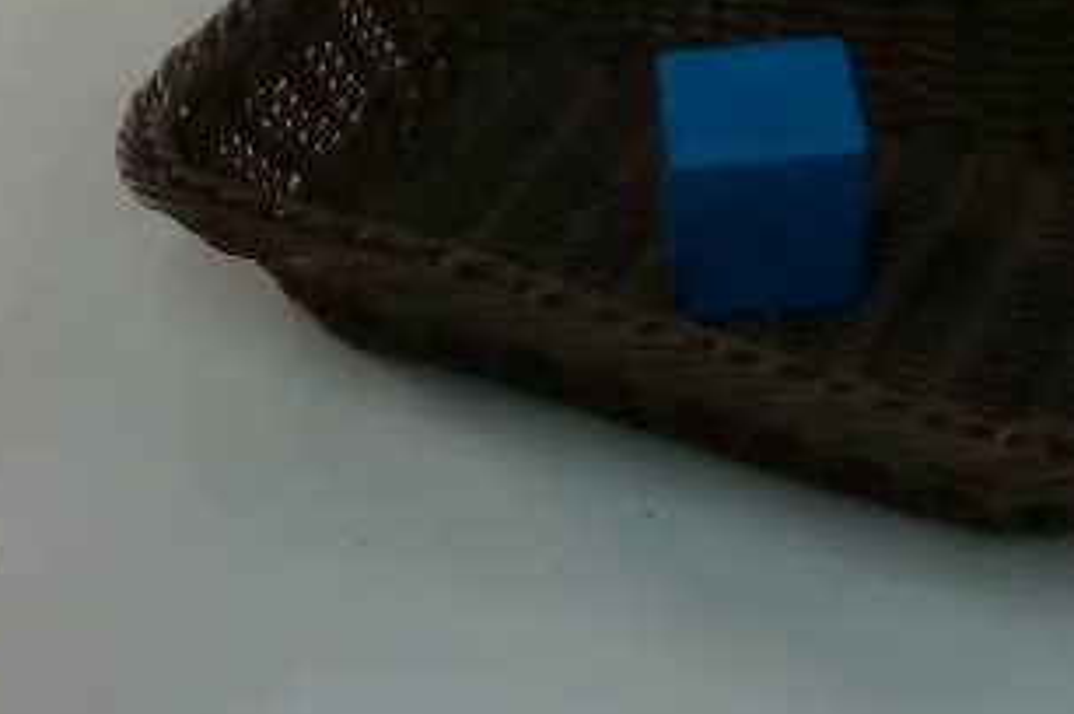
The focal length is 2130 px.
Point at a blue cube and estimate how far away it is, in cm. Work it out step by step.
Location: (767, 173)
Endpoints: (758, 42), (772, 311)
Apparent span = √((772 − 758)² + (311 − 42)²) = 269 px
True span ≈ 6.9 cm
Distance from the camera = focal length × true span ÷ apparent span = 2130 × 6.9 ÷ 269 = 54.6 cm
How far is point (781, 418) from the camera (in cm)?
49.0
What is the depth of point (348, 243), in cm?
52.1
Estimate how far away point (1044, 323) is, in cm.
55.2
